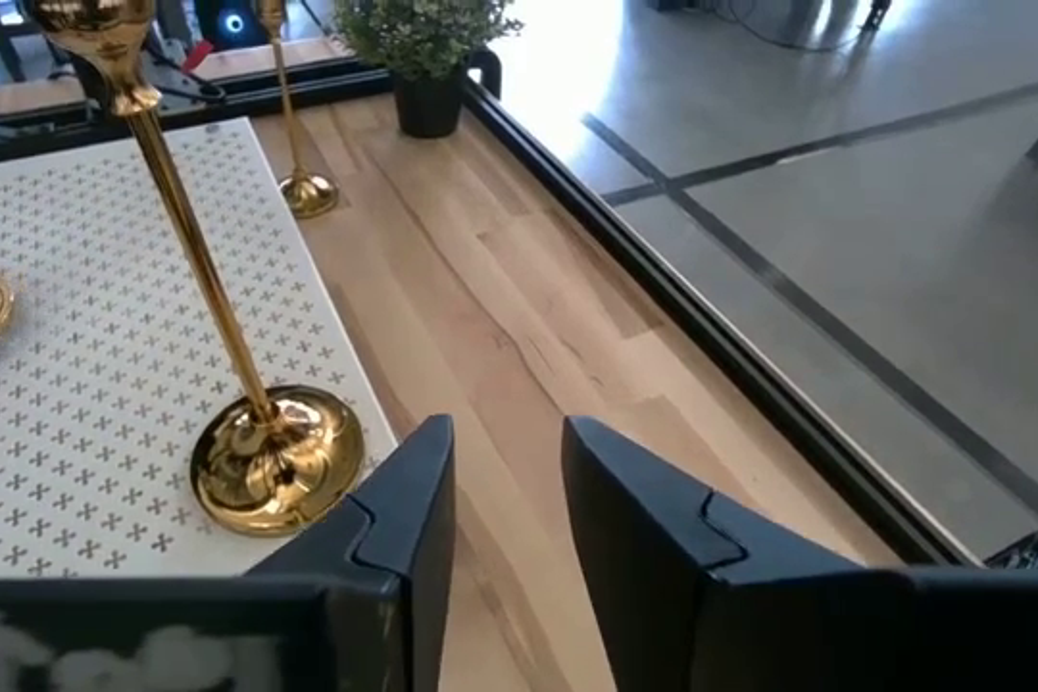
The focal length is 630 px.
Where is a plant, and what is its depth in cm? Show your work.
Location: (412, 37)
Endpoints: (345, 40), (493, 40)
Size in the image = 493 - 345 = 148 px
Actual size ≈ 13.6 cm
Depth = focal length * actual size / size in the image = 630 * 13.6 / 148 = 57.9 cm
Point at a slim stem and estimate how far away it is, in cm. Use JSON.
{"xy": [143, 122], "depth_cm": 14.4}
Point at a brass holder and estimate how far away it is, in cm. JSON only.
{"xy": [279, 444], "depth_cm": 23.0}
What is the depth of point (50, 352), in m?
0.280
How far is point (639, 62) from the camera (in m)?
2.681
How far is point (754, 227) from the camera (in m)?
1.925
